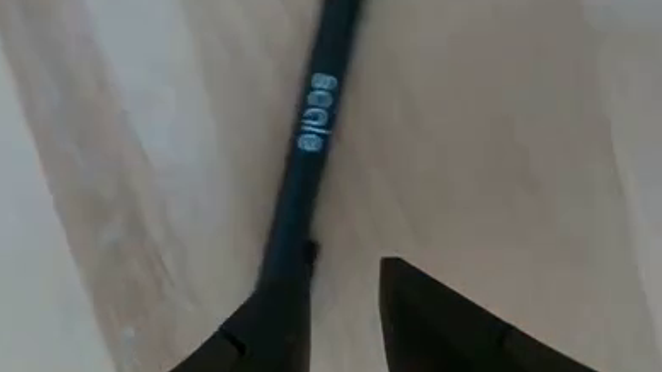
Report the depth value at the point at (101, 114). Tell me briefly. The point at (101, 114) is at a depth of 13.2 centimeters.
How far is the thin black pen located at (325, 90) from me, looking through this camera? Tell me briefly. The camera sees the thin black pen located at (325, 90) at a depth of 13.2 centimeters.
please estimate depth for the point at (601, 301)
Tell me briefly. The point at (601, 301) lies at roughly 14.6 centimeters from the camera.
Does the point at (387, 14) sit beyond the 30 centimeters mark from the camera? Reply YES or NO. NO
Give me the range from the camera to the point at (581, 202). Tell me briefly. Along the camera's viewing axis, the point at (581, 202) is 14.2 centimeters out.
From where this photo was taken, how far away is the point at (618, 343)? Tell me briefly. Relative to the camera, the point at (618, 343) sits at a depth of 14.8 centimeters.
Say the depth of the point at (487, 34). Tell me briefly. Measured from the camera, the point at (487, 34) is 13.5 centimeters away.
